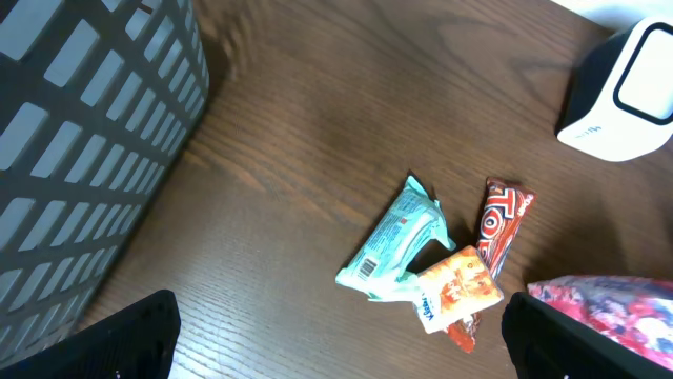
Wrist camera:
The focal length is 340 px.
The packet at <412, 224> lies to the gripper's right.
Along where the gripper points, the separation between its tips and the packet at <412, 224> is 198 mm.
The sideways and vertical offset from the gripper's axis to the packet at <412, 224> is 68 mm to the right and 95 mm down.
